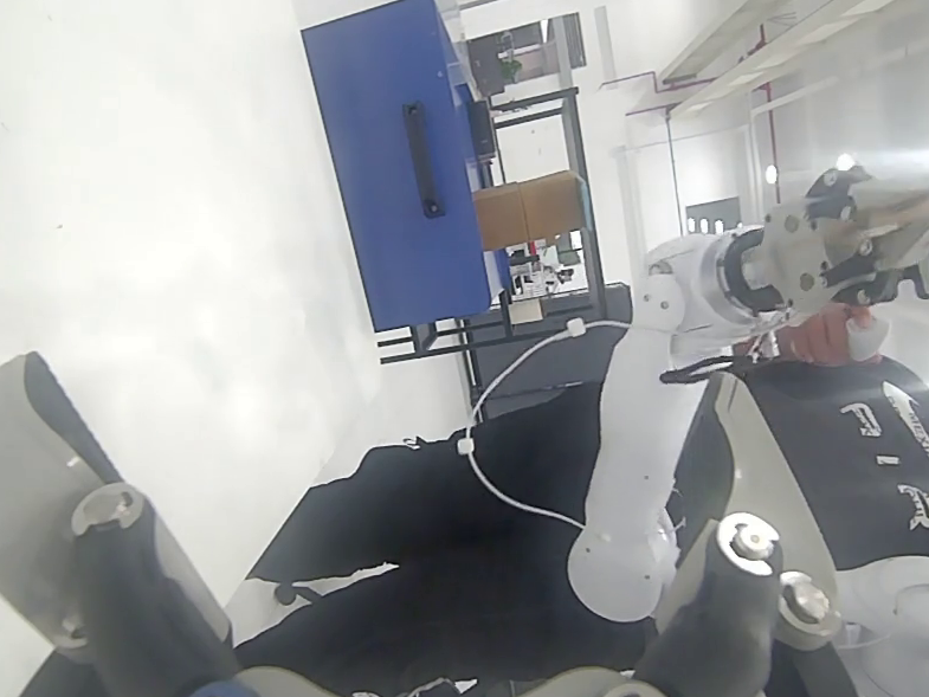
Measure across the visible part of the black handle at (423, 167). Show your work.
Real size ~ 14.2 cm
Edge pixels: (409, 103), (435, 218)
Size in the image = sqrt((435 - 409)**2 + (218 - 103)**2) = 118 px
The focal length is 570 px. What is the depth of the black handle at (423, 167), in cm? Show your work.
Distance from the camera = focal length * real size / size in the image = 570 * 14.2 / 118 = 68.6 cm
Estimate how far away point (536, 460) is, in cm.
84.1
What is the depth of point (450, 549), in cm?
84.8
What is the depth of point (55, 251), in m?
0.258
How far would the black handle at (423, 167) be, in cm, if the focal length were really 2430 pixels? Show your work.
Distance from the camera = focal length * real size / size in the image = 2430 * 14.2 / 118 = 292.4 cm
